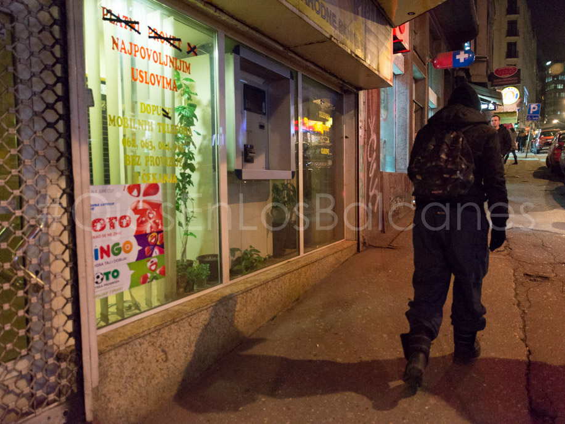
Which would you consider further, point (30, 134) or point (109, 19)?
point (109, 19)

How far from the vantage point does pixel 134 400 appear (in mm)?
2761

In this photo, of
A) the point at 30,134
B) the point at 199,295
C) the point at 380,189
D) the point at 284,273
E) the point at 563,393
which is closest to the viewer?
the point at 30,134

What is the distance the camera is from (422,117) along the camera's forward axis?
11808mm

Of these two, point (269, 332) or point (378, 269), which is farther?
point (378, 269)

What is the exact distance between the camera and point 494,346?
3.49 meters

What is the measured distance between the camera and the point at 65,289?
8.08ft

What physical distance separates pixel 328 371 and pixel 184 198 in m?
1.92

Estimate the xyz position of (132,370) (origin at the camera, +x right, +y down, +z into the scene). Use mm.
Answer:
(-998, 1056, 2755)

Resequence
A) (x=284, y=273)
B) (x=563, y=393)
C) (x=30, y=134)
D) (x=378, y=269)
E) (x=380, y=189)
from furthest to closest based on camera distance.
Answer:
(x=380, y=189) → (x=378, y=269) → (x=284, y=273) → (x=563, y=393) → (x=30, y=134)

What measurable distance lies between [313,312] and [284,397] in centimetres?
149

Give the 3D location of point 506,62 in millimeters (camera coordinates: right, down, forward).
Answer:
(29762, -19885, 54419)

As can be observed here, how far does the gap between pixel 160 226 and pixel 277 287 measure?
1.50m

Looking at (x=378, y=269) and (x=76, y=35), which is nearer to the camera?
(x=76, y=35)

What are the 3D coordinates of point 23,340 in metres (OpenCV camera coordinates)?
(-1.49, 0.74, 2.38)

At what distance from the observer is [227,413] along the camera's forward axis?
2836mm

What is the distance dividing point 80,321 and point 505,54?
211 feet

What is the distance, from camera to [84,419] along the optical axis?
252 centimetres

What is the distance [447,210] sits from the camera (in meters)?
2.87

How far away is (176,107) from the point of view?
361cm

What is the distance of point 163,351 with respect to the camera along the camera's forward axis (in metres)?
2.98

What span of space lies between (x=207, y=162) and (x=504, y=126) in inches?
371

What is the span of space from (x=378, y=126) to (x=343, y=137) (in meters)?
1.28
